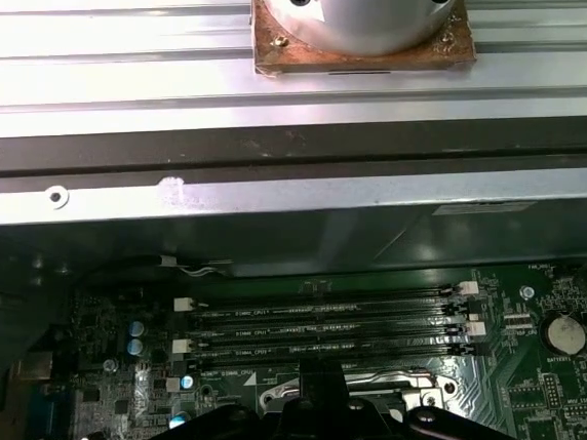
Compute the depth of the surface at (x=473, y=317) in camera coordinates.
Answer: Looks like 20.7 centimeters.
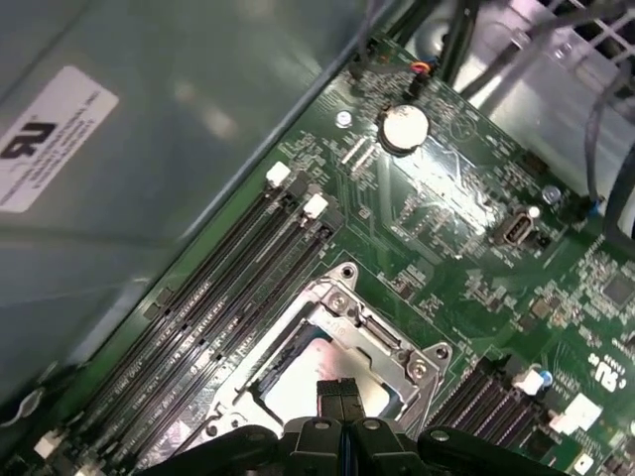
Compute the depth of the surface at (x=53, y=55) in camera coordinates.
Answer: Looks like 5.9 centimeters.
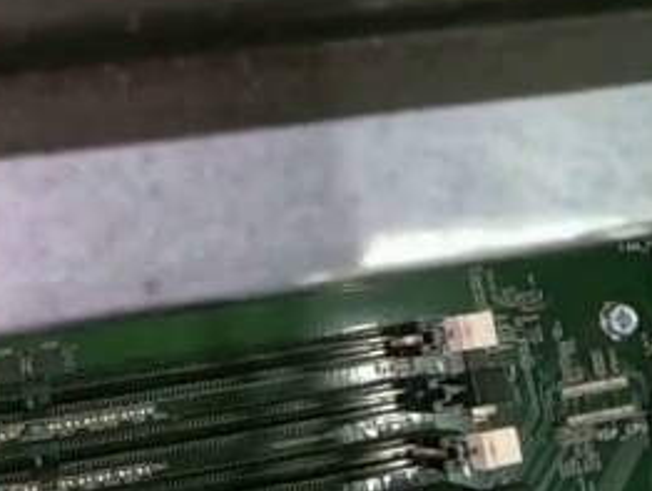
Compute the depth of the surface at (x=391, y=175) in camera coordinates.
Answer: Looks like 4.1 centimeters.
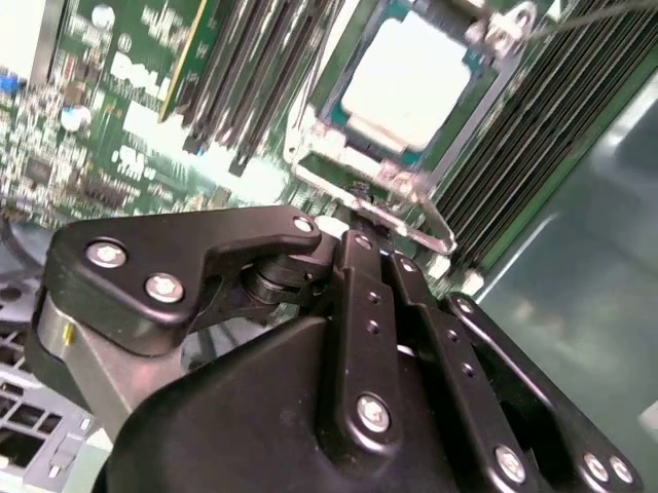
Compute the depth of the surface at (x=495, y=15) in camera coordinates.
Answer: Looks like 16.1 centimeters.
